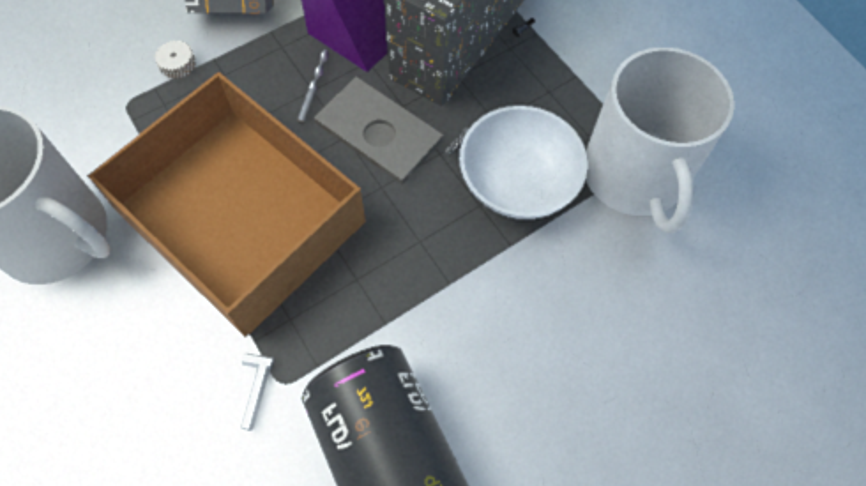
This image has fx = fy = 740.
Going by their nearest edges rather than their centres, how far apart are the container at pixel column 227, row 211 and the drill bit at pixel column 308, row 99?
2.8 cm
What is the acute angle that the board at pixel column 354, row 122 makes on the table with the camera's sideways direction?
38°
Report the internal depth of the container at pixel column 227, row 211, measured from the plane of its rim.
5.3 cm
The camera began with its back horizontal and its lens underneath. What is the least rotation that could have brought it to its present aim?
24°
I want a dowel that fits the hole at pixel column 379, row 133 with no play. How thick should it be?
2.7 cm
